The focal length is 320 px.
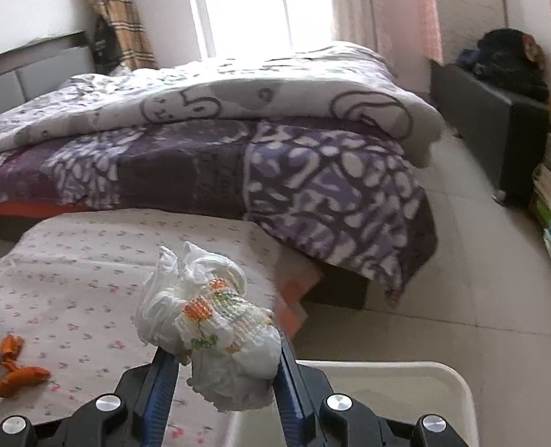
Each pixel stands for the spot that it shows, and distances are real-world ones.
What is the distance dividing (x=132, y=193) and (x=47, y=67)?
1.93 m

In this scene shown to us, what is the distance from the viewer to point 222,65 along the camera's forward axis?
1394 mm

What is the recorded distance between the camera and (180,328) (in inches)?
3.67

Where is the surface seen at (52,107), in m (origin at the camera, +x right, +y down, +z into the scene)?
(-1.224, -0.722, 1.432)

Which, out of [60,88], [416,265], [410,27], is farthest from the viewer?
[410,27]

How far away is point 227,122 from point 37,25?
2.20 meters

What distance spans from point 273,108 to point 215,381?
1.850 ft

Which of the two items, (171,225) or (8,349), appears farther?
(171,225)

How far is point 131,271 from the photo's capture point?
39.8 centimetres

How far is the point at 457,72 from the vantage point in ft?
4.27

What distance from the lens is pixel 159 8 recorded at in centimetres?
220.1

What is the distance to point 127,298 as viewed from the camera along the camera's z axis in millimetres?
361

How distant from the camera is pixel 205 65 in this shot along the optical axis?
150.5 centimetres

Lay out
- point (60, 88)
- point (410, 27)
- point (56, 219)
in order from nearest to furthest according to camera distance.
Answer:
1. point (56, 219)
2. point (60, 88)
3. point (410, 27)

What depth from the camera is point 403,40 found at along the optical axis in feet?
6.28

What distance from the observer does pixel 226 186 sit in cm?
51.8

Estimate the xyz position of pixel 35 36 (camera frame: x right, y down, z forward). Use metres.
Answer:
(-1.596, -1.437, 1.523)

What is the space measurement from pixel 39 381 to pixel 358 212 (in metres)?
0.47

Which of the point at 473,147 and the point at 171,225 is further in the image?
the point at 473,147

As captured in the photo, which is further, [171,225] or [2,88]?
[2,88]

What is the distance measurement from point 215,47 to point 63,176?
89.07 inches

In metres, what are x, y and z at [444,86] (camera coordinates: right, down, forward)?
(1.040, -0.840, 1.623)

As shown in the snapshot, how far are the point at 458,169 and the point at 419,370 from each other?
1229 mm
